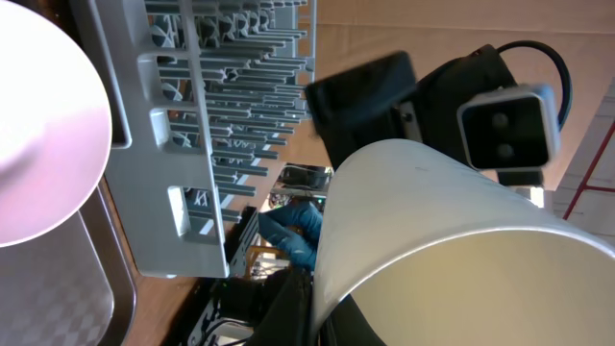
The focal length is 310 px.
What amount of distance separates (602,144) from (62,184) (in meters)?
3.446

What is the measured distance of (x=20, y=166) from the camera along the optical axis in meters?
0.192

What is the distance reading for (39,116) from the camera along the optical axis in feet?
0.644

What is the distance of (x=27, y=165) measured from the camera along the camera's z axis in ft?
0.635

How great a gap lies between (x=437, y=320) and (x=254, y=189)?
12.34 inches

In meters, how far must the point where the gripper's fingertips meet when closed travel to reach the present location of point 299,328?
0.032

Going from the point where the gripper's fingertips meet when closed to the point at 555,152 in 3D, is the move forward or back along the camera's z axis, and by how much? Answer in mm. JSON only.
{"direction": "forward", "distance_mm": 71}

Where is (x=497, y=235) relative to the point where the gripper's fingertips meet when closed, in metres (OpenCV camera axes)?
(0.063, -0.013, 0.008)

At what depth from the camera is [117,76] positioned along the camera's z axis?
225 millimetres

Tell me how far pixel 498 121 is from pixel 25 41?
264 millimetres

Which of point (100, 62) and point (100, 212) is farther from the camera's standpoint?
point (100, 212)

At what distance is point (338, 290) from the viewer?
66mm

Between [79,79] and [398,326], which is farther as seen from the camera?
[79,79]

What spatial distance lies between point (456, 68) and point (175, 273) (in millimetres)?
322

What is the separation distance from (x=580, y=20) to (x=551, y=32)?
61mm

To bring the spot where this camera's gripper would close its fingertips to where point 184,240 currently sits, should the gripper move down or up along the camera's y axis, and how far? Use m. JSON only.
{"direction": "down", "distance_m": 0.031}

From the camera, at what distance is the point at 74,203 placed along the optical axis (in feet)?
0.622

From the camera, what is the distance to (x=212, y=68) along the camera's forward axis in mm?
270

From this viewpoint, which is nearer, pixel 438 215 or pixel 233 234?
pixel 438 215

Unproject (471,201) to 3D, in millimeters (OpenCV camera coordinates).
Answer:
(35, 6, 67)

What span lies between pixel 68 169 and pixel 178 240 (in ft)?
0.410

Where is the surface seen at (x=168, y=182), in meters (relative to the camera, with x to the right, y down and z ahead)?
(-0.121, 0.007, 0.266)

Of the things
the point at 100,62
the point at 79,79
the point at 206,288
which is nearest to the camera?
the point at 79,79

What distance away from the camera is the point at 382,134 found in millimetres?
205

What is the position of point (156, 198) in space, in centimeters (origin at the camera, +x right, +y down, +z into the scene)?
(-13.7, 2.2, 27.7)

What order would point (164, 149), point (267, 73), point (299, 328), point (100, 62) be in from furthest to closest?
point (267, 73) → point (164, 149) → point (100, 62) → point (299, 328)

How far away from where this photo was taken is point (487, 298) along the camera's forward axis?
107 mm
